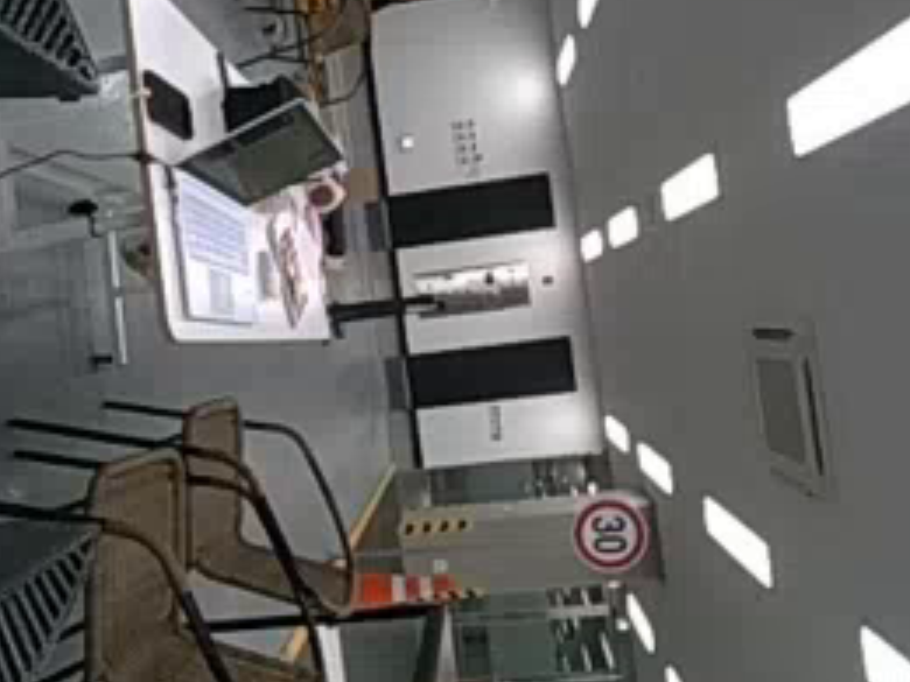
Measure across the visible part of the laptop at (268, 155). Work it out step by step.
True size ≈ 21.9 cm
Opposite edges: (212, 183), (325, 127)
Size in pixels = √((325 − 212)² + (183 − 127)²) = 126 px
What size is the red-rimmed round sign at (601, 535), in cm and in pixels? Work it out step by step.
True size ≈ 44.3 cm
Opposite edges: (575, 535), (649, 535)
Size in pixels = 649 − 575 = 74 px
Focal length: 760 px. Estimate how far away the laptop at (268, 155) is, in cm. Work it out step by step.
Distance = focal length × true size / size in pixels = 760 × 21.9 / 126 = 132.1 cm
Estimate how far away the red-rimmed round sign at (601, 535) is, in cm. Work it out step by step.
Distance = focal length × true size / size in pixels = 760 × 44.3 / 74 = 455.0 cm
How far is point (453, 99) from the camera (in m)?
8.237
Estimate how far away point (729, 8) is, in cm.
419.5
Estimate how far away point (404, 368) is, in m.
9.133
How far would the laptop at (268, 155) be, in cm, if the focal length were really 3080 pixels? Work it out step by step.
Distance = focal length × true size / size in pixels = 3080 × 21.9 / 126 = 535.3 cm
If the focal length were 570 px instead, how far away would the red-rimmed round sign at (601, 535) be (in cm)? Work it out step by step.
Distance = focal length × true size / size in pixels = 570 × 44.3 / 74 = 341.2 cm
